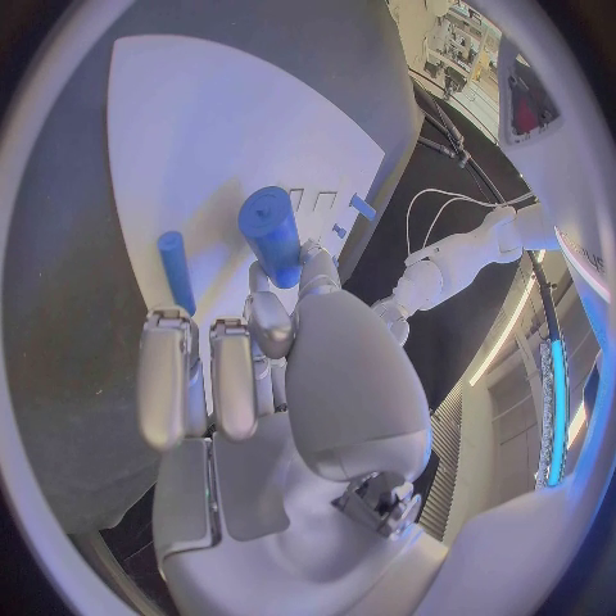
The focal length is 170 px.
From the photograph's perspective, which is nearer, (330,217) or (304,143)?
(304,143)

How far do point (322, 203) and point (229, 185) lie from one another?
0.100 metres

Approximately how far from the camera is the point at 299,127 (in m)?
0.106

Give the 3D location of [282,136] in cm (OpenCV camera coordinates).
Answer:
(-1.4, -9.9, 10.1)

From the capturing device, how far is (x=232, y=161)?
3.38 inches

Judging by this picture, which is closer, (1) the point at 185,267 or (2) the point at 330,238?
(1) the point at 185,267

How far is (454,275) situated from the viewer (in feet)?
0.958

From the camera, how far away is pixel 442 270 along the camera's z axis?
0.305 m

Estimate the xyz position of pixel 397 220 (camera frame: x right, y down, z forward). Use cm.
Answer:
(41.0, -30.0, 64.1)

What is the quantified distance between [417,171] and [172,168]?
0.793m

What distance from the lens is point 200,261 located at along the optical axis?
109 millimetres

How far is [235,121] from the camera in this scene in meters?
0.071

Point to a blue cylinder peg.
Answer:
[271, 234]

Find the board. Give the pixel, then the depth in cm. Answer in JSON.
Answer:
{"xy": [231, 128], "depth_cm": 7.2}

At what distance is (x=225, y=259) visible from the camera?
12.9cm

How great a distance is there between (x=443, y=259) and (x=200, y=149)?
439 millimetres

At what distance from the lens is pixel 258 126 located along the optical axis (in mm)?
83

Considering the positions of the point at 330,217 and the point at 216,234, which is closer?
the point at 216,234

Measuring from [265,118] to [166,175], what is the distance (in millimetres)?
66
